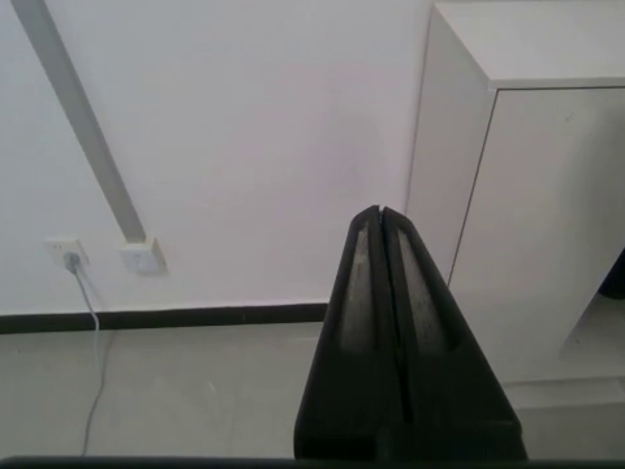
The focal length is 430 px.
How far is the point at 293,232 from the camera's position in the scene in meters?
0.844

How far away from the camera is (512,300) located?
584 millimetres

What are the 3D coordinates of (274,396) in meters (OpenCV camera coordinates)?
(-0.079, 0.341, 0.910)

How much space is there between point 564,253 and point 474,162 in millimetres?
206

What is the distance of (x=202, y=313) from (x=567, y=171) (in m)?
0.803

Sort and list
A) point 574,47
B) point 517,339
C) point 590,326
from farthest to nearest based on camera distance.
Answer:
1. point 590,326
2. point 517,339
3. point 574,47

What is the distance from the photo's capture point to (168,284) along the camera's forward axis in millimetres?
944

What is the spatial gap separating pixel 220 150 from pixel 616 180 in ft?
1.847

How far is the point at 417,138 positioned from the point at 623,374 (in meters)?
0.601

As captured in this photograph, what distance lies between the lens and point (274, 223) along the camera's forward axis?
82.8 cm

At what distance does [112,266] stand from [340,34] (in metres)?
0.642

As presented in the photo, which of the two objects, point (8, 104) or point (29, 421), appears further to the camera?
point (29, 421)

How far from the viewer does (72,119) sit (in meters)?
0.673

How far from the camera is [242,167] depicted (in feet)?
2.442

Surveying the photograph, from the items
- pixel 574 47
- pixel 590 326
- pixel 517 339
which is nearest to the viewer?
pixel 574 47

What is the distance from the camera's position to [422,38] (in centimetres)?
59.7

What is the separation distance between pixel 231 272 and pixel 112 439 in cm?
39.8

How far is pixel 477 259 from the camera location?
51.7cm

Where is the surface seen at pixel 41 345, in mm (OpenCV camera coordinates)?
(-622, 257, 1037)

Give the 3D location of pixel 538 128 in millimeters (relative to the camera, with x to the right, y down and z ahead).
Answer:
(216, -102, 394)

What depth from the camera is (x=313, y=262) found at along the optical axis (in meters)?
0.901

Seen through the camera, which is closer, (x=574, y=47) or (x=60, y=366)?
(x=574, y=47)

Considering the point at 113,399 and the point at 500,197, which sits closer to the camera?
the point at 500,197
